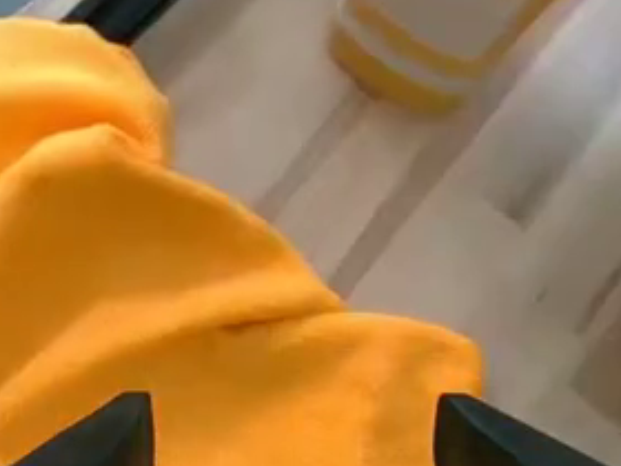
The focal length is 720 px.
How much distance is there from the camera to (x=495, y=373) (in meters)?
0.307

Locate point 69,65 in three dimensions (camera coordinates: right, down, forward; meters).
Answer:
(-0.085, -0.059, 0.254)

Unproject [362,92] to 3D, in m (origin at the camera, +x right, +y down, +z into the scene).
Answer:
(0.022, -0.063, 0.338)

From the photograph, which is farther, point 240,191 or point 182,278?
point 240,191

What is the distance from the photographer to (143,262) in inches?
9.86

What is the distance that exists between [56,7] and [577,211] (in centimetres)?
24.7

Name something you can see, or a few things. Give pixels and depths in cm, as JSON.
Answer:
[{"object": "orange spray bottle", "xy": [455, 1], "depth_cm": 27.3}]

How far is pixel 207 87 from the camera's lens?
12.64 inches

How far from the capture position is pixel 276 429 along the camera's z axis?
10.39 inches

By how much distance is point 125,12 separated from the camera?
0.316 meters

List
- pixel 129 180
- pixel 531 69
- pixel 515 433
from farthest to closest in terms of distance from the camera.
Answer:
pixel 531 69 > pixel 129 180 > pixel 515 433

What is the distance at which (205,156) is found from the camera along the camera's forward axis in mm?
310

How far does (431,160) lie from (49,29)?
0.171 metres

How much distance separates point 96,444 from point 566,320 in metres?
0.280

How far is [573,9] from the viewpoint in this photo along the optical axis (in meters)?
0.382

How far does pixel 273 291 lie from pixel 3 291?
96mm

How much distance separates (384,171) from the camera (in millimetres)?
327

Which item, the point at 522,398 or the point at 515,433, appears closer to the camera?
the point at 515,433
